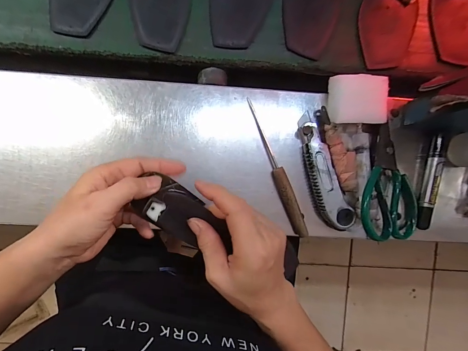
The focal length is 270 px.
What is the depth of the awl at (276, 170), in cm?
37.4
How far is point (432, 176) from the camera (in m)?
0.38
